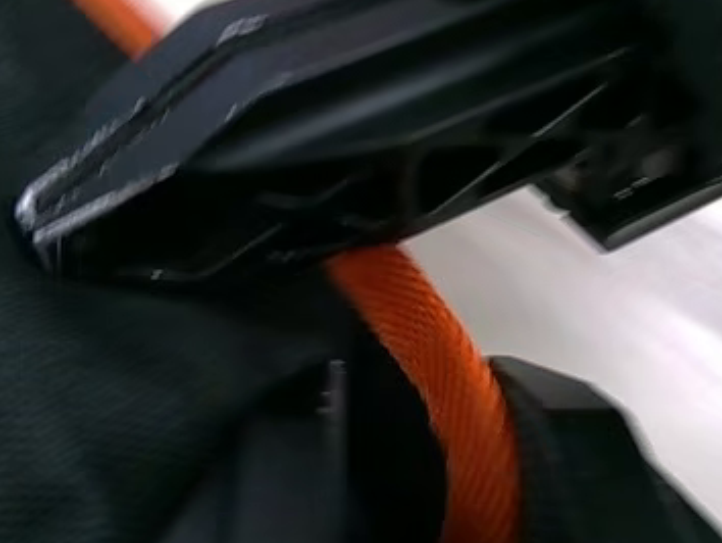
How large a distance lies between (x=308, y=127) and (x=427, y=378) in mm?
32

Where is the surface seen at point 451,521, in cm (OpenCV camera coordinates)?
(1.0, 2.7, 8.6)

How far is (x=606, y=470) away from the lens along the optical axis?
71 mm

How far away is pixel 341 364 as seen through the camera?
0.303ft

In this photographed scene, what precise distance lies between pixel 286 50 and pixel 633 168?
0.050 m

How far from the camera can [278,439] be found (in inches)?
2.92

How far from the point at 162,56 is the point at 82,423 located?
0.039 metres

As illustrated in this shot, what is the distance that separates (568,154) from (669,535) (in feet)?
0.157

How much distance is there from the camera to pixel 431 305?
99 millimetres

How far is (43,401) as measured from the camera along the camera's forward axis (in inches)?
3.13

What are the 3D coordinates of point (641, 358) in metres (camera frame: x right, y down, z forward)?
(0.057, 0.018, 0.162)

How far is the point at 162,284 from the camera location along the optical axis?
0.088m

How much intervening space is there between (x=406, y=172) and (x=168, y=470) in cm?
3.9

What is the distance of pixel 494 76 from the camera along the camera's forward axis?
0.084m

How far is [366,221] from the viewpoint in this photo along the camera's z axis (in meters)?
0.090

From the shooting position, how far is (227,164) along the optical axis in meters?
0.078

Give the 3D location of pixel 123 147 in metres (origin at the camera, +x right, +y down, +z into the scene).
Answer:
(-0.024, -0.012, 0.080)
